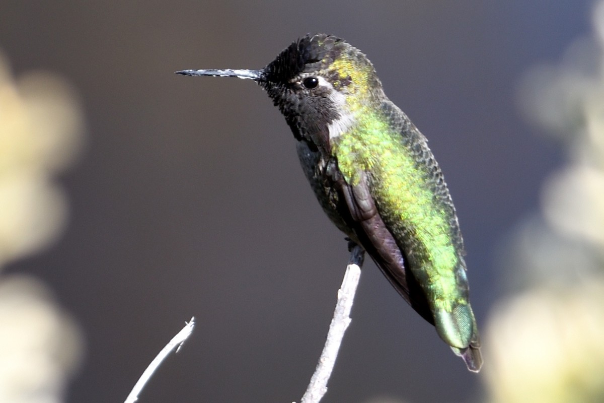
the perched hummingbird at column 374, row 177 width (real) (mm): 25
